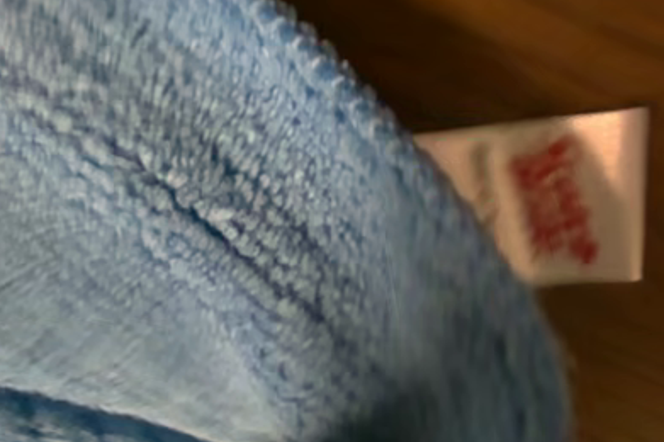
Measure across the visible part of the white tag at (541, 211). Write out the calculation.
Actual size ≈ 2.1 cm
Endpoints: (531, 121), (549, 282)
Size in the image = √((549 − 531)² + (282 − 121)²) = 162 px
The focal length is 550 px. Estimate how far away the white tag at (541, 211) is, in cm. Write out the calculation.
Distance from the camera = focal length × actual size / size in the image = 550 × 2.1 / 162 = 7.1 cm
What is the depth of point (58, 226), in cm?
9.0
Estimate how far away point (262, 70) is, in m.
0.074
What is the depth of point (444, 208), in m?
0.073
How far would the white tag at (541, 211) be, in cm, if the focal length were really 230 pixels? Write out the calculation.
Distance from the camera = focal length × actual size / size in the image = 230 × 2.1 / 162 = 3.0 cm
